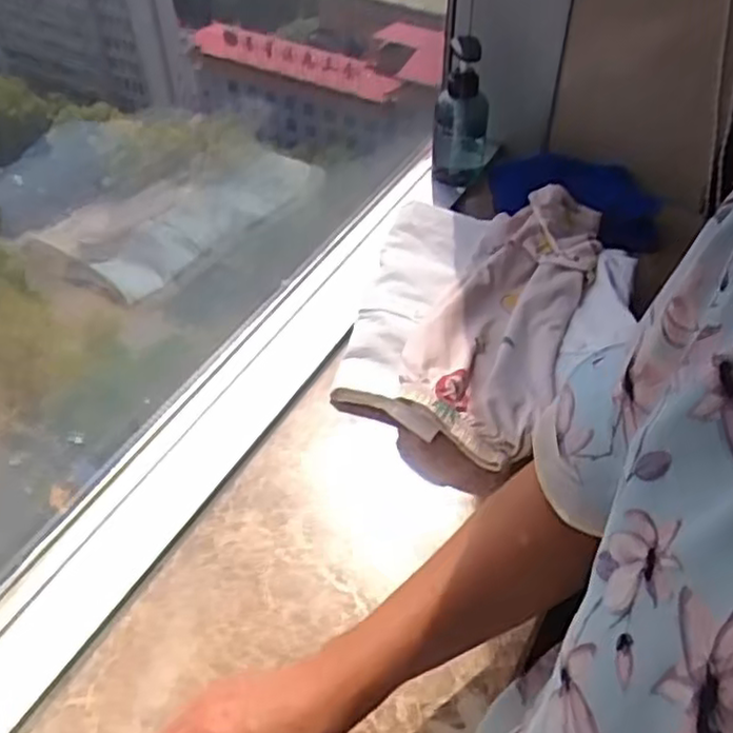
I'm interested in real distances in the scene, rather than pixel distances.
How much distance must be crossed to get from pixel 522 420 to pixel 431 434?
0.084 meters

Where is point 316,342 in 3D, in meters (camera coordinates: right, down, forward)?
(-0.051, -0.024, 0.785)

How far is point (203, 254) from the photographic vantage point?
2.796 ft

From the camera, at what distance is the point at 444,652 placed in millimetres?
466

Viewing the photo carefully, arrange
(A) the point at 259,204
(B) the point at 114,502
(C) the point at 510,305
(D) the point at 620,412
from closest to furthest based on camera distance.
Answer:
1. (D) the point at 620,412
2. (B) the point at 114,502
3. (C) the point at 510,305
4. (A) the point at 259,204

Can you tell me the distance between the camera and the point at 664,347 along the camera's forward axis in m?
0.359

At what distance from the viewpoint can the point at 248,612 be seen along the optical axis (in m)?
0.591

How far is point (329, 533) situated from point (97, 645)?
0.196 meters

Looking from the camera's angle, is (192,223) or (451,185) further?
(451,185)

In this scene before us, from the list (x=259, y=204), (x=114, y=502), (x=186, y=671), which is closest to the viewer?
(x=186, y=671)

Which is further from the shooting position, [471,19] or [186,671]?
[471,19]

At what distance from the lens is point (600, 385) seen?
1.488 feet

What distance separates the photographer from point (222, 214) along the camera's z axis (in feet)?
2.821

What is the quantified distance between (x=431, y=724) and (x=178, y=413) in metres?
0.356

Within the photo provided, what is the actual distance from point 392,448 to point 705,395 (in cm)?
44.4

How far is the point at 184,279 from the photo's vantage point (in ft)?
2.770

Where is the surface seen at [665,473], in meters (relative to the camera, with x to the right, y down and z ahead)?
(0.114, 0.041, 0.291)

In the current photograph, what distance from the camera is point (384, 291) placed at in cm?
78.9

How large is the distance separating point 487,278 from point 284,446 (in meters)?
0.277

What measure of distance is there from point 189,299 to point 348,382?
230mm

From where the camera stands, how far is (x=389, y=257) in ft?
2.703

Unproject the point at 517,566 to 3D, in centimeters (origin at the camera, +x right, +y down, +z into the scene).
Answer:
(9.1, 12.1, 46.1)

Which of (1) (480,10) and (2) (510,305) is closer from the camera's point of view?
(2) (510,305)
